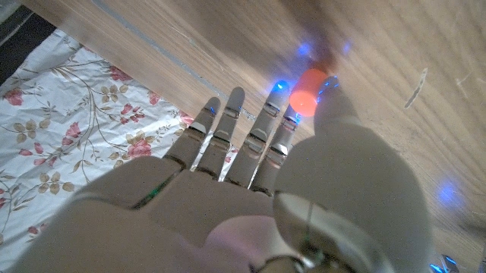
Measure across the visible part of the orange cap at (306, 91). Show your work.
Actual span ≈ 3.8 cm
Opposite edges: (299, 112), (314, 69)
Apparent span = sqrt((314 - 299)^2 + (112 - 69)^2) = 46 px
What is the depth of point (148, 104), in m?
0.470
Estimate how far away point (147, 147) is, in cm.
46.3
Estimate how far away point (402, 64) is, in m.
0.110
